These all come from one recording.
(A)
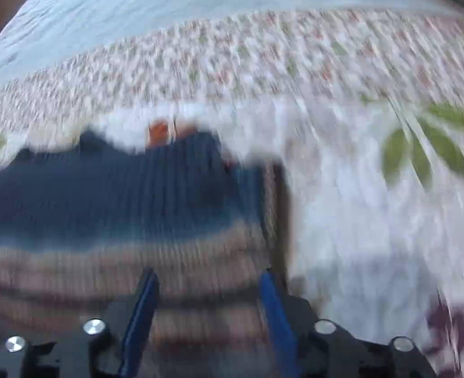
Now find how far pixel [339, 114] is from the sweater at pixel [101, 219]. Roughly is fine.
20 cm
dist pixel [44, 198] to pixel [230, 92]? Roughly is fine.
20 cm
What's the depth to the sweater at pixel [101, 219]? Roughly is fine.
19 cm
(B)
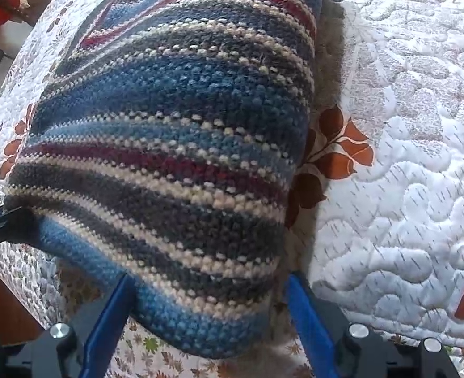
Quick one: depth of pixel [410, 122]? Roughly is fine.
14 cm
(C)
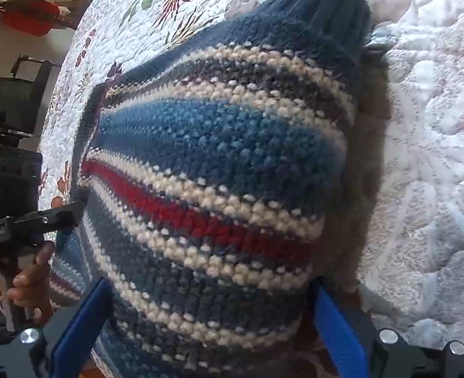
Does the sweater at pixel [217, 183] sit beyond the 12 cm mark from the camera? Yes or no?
No
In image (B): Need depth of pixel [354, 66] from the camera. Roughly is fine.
17 cm
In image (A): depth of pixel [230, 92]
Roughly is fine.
25 cm
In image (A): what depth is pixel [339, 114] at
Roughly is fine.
21 cm
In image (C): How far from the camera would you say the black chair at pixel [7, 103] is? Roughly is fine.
140 cm
